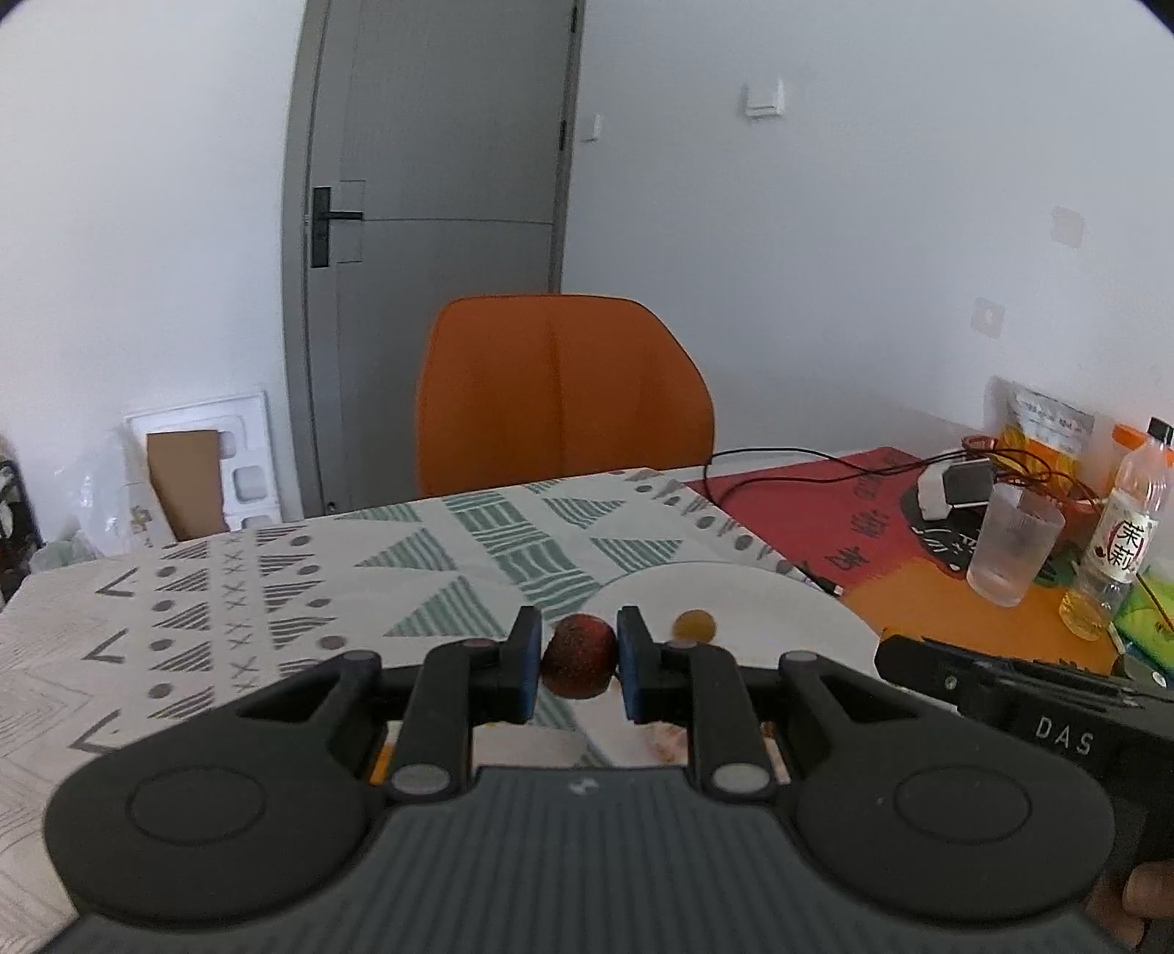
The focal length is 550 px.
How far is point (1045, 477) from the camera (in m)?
0.488
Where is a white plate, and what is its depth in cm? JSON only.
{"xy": [768, 614], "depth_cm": 34.9}
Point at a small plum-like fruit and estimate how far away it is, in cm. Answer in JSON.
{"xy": [580, 650], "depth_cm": 12.5}
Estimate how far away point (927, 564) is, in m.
0.472
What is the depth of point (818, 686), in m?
0.083
